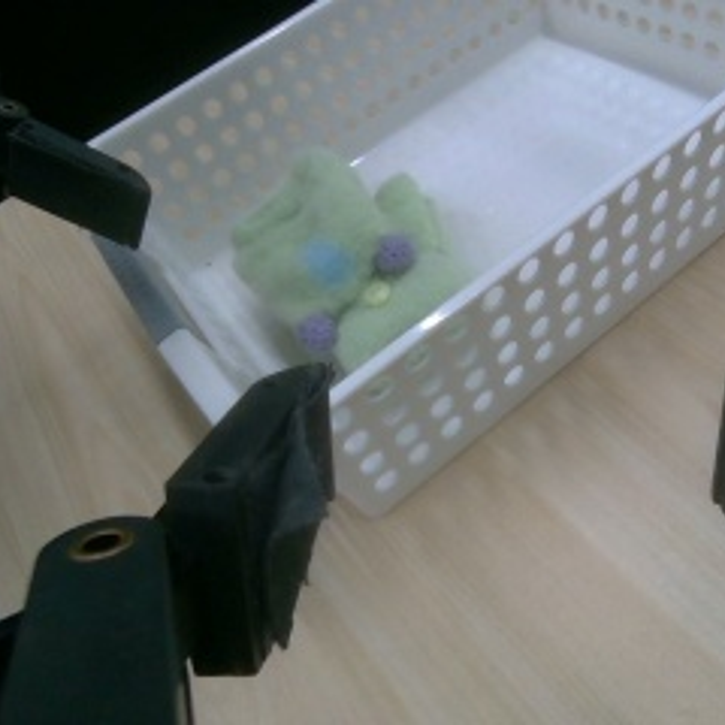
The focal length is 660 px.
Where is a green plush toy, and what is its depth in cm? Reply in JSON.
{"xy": [342, 255], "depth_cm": 25.5}
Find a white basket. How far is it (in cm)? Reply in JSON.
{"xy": [596, 125], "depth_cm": 33.8}
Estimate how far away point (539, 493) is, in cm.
23.7
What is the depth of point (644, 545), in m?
0.219
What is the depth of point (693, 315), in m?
0.261
